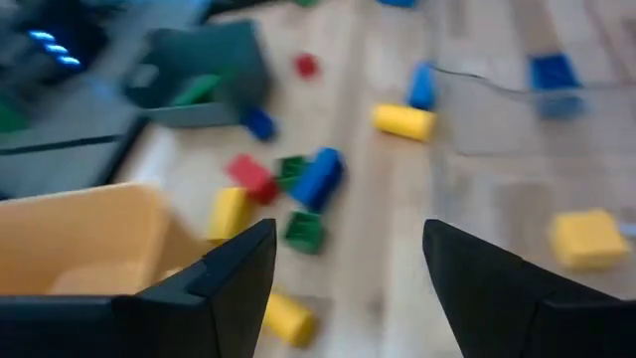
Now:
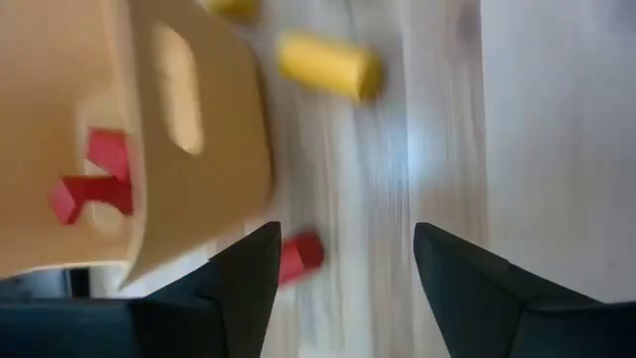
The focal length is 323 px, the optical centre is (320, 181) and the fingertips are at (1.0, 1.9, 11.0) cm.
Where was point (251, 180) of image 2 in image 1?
out of view
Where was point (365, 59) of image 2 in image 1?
[304, 317]
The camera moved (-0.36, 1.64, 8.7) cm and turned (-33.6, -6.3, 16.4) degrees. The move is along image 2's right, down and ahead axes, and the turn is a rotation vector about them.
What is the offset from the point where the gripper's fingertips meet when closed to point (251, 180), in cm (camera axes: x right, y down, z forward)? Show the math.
In image 1: out of view, so can't triangulate
Estimated depth ≈ 22.4 cm
Right of the camera = (x − centre x) × depth ÷ focal length = (251 − 320) × 22.4 ÷ 323 = -4.8 cm
Down from the camera = (y − centre y) × depth ÷ focal length = (180 − 181) × 22.4 ÷ 323 = -0.1 cm
From the fingertips = (right, down, depth) − fingertips = (-4.8, -0.1, 22.4) − (1.0, 1.9, 11.0) = (-5.8, -2.0, 11.4) cm
Between the fingers? no
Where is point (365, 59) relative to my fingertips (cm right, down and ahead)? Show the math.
In image 1: (304, 317)
Lens distortion: small
With the camera's turn undone = (304, 317) rotated by (33.6, 6.3, -16.4) degrees = (350, 116)
Parallax in y = 116 − 59 = 57 px
Pixels from centre = 116 − 181 = -65 px
Depth = (focal length × move down − pixels from centre × move ahead) ÷ parallax = (323 × 1.64 − (-65) × 8.7) ÷ 57 = (529.72 − (-565.5)) ÷ 57 = 1095.22 ÷ 57 = 19.2 cm
Right of the camera = (x − centre x) × depth ÷ focal length = (365 − 320) × 19.2 ÷ 323 = 2.7 cm
Down from the camera = (y − centre y) × depth ÷ focal length = (59 − 181) × 19.2 ÷ 323 = -7.3 cm
From the fingertips = (right, down, depth) − fingertips = (2.7, -7.3, 19.2) − (1.0, 1.9, 11.0) = (1.7, -9.2, 8.2) cm
Between the fingers? no
